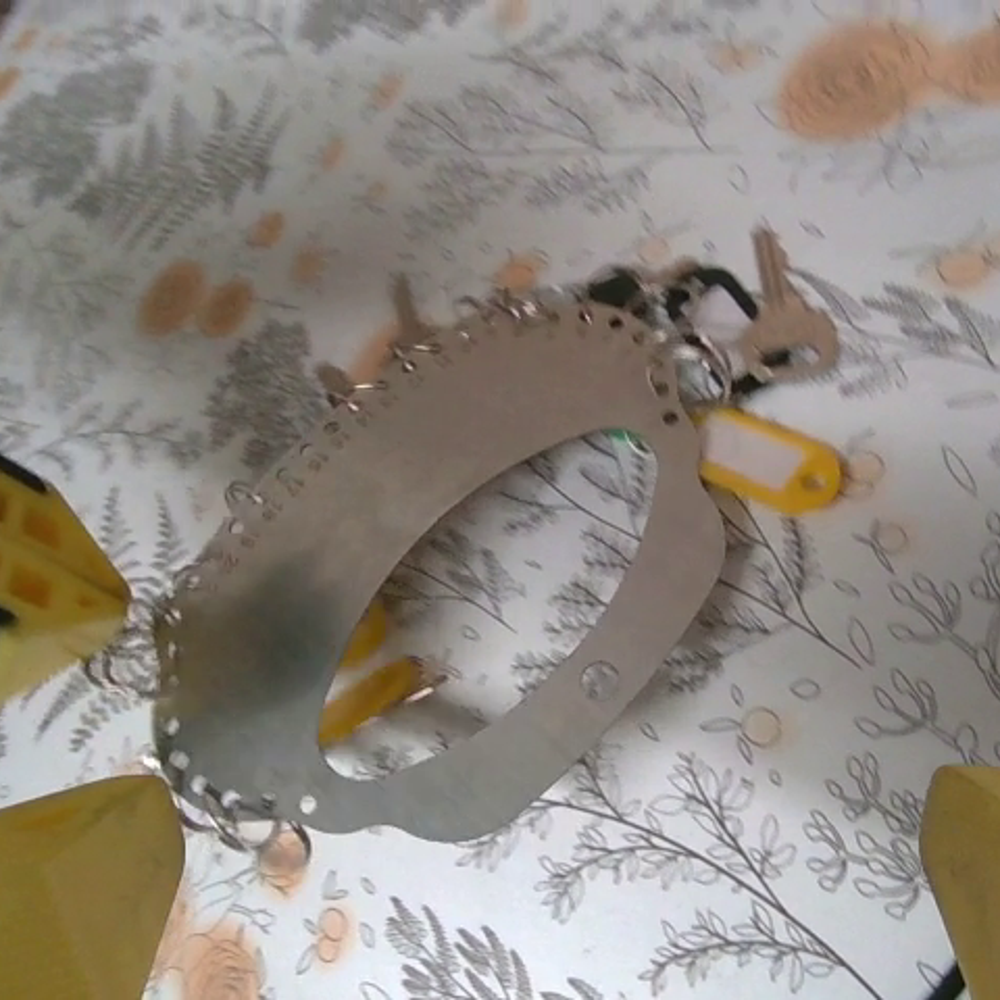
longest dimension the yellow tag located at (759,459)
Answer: Probably 3.6 cm.
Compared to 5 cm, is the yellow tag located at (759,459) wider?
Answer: no
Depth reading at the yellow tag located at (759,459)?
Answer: I'd estimate 20.7 cm.
